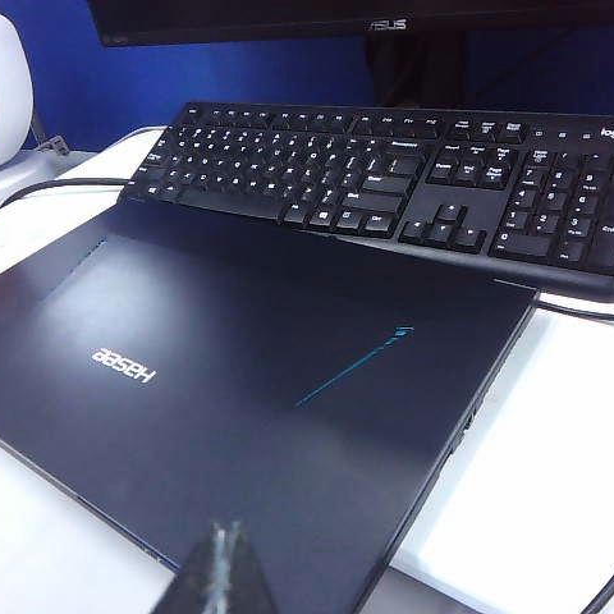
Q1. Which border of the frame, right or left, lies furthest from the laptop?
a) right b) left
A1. a) right

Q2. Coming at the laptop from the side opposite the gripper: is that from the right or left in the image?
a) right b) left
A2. b) left

